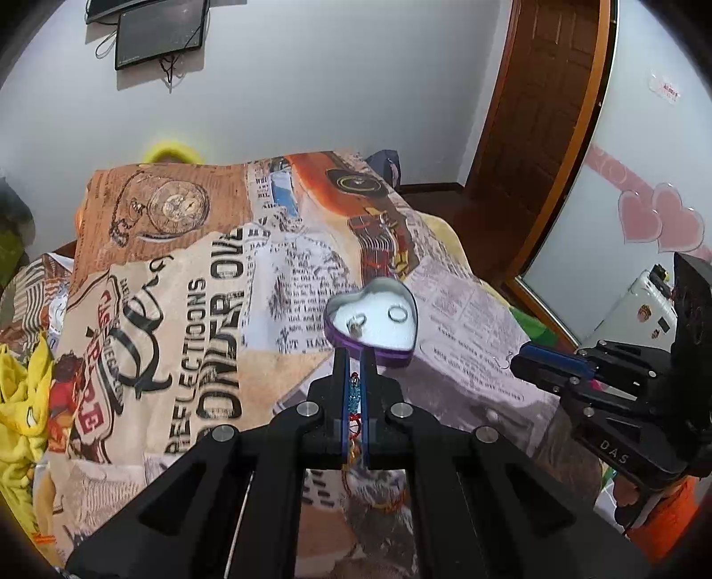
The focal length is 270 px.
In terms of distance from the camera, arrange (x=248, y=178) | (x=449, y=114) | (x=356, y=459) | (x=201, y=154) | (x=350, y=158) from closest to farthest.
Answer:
(x=356, y=459), (x=248, y=178), (x=350, y=158), (x=201, y=154), (x=449, y=114)

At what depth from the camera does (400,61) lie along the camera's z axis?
1.130 meters

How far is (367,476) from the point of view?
0.182 metres

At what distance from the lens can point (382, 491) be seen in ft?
0.562

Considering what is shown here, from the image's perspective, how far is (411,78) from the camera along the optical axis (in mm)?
1242

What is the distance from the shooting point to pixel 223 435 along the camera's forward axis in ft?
0.203

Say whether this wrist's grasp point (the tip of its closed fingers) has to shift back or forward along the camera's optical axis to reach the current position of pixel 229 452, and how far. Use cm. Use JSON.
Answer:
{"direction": "back", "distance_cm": 7.4}

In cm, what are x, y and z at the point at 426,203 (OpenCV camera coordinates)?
(50.5, -60.4, 187.3)

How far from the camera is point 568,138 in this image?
3.658 ft

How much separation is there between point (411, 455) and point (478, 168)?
223.2cm

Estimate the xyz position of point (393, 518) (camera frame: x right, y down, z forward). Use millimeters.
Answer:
(28, 176, 152)

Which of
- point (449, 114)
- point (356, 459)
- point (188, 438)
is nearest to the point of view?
point (188, 438)

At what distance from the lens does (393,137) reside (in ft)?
4.941

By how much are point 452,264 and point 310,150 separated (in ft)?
3.935

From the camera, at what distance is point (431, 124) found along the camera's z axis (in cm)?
155.1

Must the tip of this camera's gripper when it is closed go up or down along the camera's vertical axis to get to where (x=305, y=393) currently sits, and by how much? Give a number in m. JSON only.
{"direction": "down", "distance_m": 0.064}

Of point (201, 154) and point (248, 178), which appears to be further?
point (201, 154)

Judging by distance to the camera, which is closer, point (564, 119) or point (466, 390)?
point (466, 390)

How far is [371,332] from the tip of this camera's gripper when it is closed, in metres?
0.142

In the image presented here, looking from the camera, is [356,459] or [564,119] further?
[564,119]

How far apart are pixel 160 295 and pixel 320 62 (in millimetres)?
1304

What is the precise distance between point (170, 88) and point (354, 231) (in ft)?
3.680

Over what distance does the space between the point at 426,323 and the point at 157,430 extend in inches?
11.75

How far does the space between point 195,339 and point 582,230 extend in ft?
4.253

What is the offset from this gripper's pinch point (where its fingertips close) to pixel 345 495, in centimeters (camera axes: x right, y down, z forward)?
(-0.9, 12.4, 3.4)

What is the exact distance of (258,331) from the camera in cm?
25.3

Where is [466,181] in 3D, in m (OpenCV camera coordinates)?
(0.897, -0.870, 2.008)
